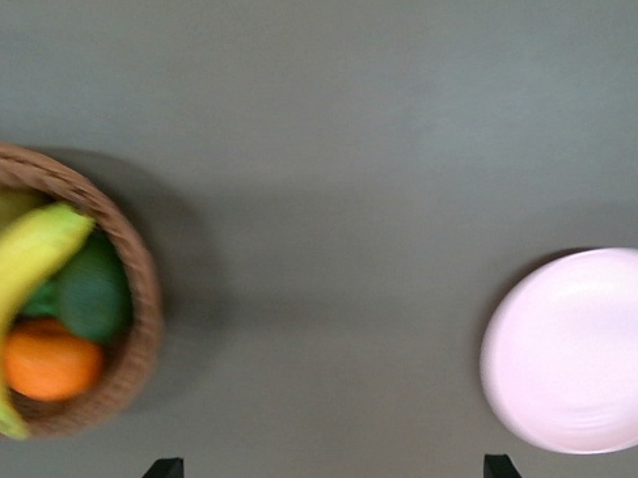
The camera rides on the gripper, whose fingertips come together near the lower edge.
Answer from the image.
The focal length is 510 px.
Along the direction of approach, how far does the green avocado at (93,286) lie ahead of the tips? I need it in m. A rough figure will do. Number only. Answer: 0.23
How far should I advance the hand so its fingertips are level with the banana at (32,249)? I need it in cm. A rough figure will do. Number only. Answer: 21
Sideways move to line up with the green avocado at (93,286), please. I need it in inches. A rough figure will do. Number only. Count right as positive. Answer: -8
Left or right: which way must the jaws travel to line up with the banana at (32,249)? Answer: left
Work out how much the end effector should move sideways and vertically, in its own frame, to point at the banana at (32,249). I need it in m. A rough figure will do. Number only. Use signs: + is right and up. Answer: (-0.23, 0.06)
